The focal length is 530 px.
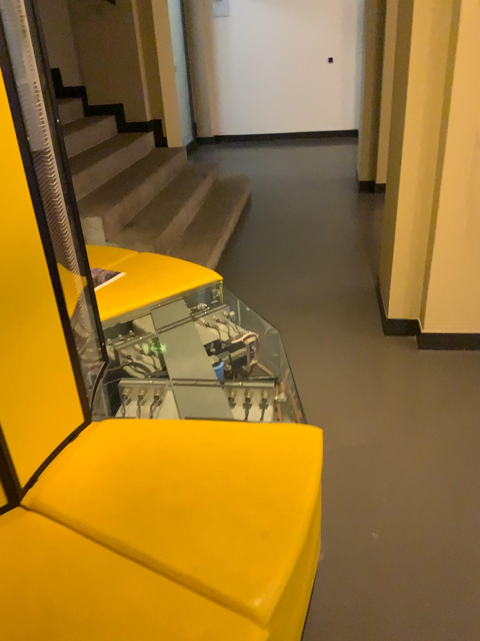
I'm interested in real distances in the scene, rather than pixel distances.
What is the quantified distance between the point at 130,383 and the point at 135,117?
3899mm

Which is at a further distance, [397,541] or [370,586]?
[397,541]

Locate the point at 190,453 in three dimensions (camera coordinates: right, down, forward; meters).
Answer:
(-0.11, 0.32, 1.22)

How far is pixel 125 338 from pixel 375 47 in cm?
389

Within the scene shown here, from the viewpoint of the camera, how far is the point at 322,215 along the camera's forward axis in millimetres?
4328

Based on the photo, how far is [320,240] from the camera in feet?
12.6

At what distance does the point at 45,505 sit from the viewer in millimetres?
1111

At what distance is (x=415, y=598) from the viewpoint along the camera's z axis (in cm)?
141

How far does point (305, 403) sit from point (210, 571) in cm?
129

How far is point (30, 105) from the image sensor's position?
1120 millimetres

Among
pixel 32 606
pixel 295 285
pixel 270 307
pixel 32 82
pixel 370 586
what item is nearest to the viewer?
pixel 32 606

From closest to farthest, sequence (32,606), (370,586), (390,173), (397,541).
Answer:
1. (32,606)
2. (370,586)
3. (397,541)
4. (390,173)

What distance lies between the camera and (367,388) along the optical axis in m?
2.25

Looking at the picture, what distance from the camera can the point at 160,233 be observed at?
11.6 feet

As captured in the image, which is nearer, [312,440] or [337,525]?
[312,440]

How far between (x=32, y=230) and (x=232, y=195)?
144 inches

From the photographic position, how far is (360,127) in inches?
191

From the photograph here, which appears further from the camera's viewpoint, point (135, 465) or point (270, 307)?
point (270, 307)

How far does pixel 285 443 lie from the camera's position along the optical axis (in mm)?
1227

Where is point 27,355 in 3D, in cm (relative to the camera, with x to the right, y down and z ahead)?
(-45, 9, 114)

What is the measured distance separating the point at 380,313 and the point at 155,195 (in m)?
2.11

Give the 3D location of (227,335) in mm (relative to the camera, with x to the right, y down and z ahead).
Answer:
(-39, 76, 1833)

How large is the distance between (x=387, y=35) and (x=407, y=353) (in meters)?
3.06
